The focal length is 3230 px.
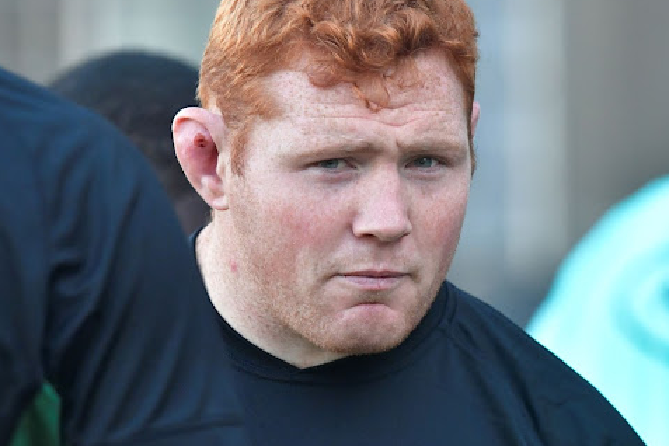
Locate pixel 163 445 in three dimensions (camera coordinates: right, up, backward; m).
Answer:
(-0.19, -0.24, -3.53)

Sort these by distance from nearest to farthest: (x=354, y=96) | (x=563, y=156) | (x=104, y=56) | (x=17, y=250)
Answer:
(x=17, y=250) → (x=354, y=96) → (x=104, y=56) → (x=563, y=156)

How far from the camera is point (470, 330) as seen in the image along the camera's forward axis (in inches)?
203

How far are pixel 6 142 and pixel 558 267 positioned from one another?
1551 centimetres

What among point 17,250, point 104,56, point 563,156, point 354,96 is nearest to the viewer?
point 17,250

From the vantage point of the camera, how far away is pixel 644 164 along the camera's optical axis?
19.2 m

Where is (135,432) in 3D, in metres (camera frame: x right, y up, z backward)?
(-0.22, -0.23, -3.53)

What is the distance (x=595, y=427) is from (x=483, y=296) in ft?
45.1

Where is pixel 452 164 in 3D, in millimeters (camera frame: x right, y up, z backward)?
(177, 87, -4836)

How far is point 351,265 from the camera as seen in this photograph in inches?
185

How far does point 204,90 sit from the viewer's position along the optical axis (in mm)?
5097

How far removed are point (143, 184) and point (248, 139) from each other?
4.02 ft

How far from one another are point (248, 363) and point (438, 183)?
1.37 ft

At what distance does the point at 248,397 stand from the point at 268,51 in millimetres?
534

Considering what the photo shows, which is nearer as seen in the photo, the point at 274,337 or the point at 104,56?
the point at 274,337

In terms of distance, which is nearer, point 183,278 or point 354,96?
point 183,278

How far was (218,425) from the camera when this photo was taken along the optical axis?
360cm

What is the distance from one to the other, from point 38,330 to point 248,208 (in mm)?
1382

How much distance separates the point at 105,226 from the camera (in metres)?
3.52

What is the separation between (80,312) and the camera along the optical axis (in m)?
3.50

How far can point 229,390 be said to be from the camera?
367 cm

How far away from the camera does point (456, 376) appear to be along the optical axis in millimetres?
5005

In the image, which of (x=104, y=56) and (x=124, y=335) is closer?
(x=124, y=335)
